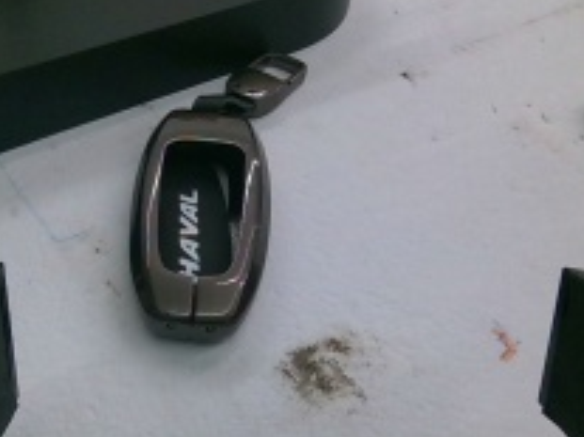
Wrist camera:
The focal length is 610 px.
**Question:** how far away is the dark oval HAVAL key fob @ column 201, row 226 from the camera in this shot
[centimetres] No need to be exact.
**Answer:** ~18 centimeters.

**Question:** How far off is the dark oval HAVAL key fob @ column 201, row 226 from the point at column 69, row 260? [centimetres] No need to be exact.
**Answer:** ~4 centimeters.

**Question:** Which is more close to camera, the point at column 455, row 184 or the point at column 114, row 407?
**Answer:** The point at column 114, row 407.

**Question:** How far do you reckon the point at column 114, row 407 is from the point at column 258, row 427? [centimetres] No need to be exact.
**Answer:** ~4 centimeters.

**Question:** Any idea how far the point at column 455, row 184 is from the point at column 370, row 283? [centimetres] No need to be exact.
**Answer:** ~6 centimeters.

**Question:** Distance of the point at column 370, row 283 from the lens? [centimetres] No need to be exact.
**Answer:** ~19 centimeters.

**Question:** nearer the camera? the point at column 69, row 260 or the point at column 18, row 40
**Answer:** The point at column 69, row 260.

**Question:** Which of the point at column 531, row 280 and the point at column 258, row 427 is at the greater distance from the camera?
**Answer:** The point at column 531, row 280.

